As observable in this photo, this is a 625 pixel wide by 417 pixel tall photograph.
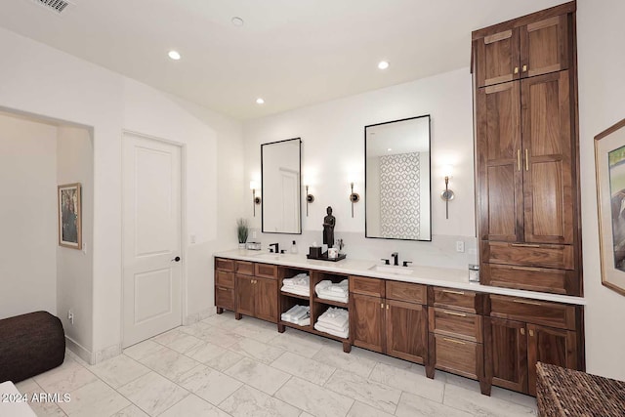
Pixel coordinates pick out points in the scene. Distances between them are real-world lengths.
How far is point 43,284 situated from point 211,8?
3794mm

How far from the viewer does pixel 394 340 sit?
2594 mm

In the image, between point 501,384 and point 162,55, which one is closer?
point 501,384

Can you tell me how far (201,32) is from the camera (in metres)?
2.29

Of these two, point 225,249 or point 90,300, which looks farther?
point 225,249

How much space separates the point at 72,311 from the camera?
301 centimetres

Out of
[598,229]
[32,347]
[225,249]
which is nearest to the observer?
[598,229]

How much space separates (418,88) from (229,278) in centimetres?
356

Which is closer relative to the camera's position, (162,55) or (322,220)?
(162,55)

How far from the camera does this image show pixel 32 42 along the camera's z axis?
235 cm

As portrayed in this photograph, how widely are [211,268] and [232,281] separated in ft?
1.50

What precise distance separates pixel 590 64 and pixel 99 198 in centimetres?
429

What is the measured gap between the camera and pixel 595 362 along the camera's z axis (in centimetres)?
172

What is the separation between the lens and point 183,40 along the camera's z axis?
2.40m

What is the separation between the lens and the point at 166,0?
6.33 feet

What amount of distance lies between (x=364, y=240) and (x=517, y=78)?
2.20 metres

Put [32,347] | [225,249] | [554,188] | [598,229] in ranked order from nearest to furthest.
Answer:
[598,229] → [554,188] → [32,347] → [225,249]

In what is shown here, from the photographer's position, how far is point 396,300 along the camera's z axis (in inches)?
101

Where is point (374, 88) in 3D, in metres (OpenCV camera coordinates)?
(0.79, -1.53, 3.33)

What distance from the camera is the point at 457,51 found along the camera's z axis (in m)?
2.57

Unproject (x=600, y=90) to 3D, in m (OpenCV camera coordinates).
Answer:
(1.76, -0.72, 1.60)

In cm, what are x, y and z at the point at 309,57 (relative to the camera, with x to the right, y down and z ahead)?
(-3, -154, 266)

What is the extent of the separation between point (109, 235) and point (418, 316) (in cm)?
330
